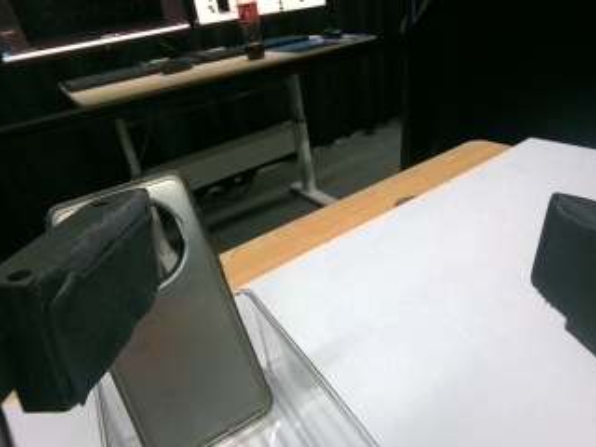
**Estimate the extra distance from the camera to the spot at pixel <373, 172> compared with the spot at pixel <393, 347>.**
Around 181.8 cm

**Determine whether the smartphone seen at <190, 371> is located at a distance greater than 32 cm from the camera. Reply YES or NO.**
NO

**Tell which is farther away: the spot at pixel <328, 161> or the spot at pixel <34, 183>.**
The spot at pixel <328, 161>

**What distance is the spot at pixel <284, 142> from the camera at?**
Around 188.3 cm

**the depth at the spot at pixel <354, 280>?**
Around 37.6 cm

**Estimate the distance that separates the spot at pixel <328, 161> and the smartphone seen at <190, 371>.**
Around 215.1 cm

